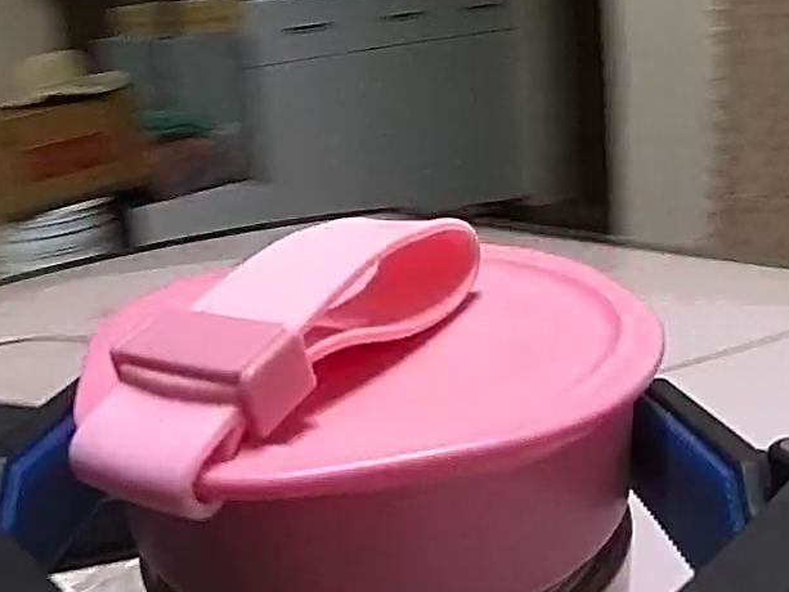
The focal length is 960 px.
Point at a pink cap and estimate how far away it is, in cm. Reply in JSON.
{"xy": [380, 426], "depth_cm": 11.2}
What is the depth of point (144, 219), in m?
2.300
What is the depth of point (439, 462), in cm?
10.4
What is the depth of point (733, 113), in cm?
119.4
